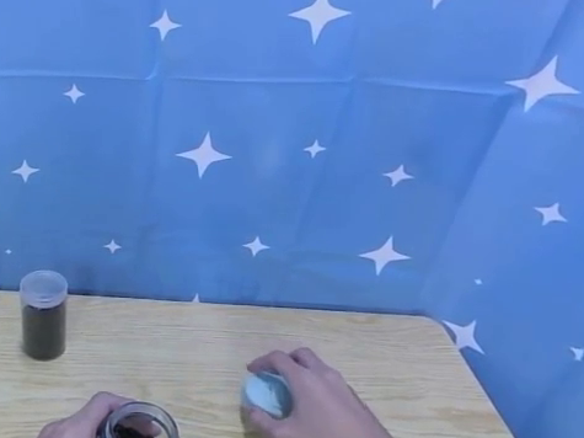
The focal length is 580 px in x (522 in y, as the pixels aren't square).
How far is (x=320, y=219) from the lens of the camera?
2.589ft

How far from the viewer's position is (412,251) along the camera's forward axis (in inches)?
33.56

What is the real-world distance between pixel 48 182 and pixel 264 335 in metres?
0.359

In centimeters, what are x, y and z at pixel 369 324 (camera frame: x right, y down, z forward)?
(9.5, 15.6, 87.5)

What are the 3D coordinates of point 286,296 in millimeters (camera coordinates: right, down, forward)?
(-10, 116, 840)

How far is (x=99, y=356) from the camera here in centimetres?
69.5

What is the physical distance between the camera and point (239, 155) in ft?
2.333

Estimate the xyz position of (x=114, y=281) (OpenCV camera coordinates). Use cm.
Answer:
(-23.1, 9.7, 76.3)

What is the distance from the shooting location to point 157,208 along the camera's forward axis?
0.721 m

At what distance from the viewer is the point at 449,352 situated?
873 mm

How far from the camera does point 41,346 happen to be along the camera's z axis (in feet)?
2.140

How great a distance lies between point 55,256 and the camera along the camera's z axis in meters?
0.718

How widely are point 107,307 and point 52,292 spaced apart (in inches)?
6.11

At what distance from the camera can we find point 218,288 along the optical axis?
2.659 ft

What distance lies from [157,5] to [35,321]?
0.412 m
